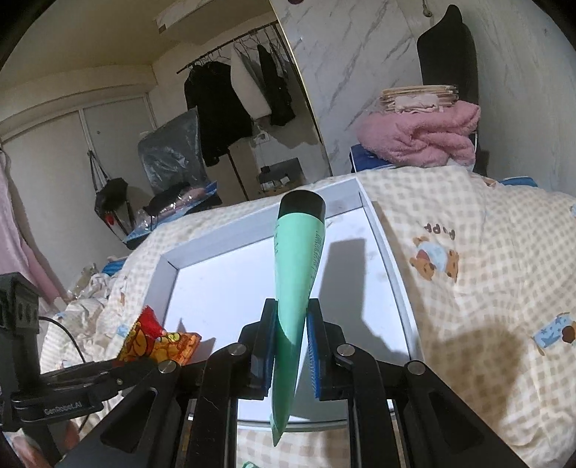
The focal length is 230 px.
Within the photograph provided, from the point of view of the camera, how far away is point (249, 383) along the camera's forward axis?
6.4 cm

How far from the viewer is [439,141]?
423 millimetres

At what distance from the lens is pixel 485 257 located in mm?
166

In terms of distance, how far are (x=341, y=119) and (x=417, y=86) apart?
0.60 meters

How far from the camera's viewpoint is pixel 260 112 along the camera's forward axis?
45.25 inches

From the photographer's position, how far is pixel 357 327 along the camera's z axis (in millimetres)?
140

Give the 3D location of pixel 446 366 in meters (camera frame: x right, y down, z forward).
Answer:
(0.124, 0.101, 0.127)

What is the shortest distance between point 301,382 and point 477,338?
148mm

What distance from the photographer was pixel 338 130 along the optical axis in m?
1.07

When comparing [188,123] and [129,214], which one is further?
[129,214]

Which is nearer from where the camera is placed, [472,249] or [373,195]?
[472,249]

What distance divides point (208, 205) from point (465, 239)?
1.00 m

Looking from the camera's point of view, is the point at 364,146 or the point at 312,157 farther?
the point at 312,157

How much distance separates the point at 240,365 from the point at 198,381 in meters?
0.02

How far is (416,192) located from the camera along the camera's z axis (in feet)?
0.72

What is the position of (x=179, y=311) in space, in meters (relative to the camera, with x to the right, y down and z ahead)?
(-0.120, 0.083, 0.224)

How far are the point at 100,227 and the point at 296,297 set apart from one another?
170.6 cm

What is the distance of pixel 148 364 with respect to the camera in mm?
140

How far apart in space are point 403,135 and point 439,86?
0.806 feet

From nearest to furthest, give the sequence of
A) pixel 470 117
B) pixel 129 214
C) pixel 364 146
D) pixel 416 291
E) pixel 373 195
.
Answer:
pixel 416 291 < pixel 373 195 < pixel 470 117 < pixel 364 146 < pixel 129 214

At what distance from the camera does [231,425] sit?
0.143 feet

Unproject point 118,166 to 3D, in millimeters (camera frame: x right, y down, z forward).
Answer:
(-1295, -538, 1366)

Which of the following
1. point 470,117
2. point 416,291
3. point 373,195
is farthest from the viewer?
point 470,117
